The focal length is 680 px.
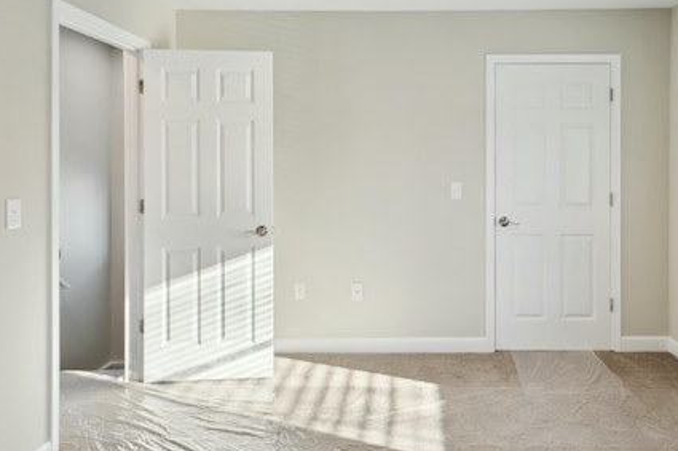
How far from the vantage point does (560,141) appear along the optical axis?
4.70 m

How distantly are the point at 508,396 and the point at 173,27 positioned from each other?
3291 millimetres

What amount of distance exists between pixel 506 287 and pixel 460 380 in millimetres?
919

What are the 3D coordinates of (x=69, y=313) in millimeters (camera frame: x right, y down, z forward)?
(-1779, 587, 4675)

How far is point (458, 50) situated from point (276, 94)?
1319mm

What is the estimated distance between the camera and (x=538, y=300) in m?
4.75

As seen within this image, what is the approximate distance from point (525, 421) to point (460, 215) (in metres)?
1.75

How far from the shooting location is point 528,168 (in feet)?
15.5

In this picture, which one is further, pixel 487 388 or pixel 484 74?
pixel 484 74

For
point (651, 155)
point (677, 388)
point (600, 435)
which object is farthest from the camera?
point (651, 155)

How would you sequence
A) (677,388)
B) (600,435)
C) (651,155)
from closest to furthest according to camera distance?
(600,435), (677,388), (651,155)

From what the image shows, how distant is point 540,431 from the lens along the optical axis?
3269mm

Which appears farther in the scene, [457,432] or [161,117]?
[161,117]

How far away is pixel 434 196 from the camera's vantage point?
4786mm

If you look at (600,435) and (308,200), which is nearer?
(600,435)

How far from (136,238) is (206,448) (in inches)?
64.3

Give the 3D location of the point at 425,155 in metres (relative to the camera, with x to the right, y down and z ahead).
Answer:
(0.61, -0.50, 4.79)

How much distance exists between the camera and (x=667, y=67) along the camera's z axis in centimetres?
462

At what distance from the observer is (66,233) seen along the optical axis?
4641mm

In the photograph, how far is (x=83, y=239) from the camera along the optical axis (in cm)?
475

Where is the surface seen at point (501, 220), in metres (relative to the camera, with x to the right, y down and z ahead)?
(1.16, -0.03, 4.74)

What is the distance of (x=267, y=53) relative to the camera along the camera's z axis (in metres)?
4.31

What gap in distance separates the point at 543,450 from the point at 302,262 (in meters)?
2.34
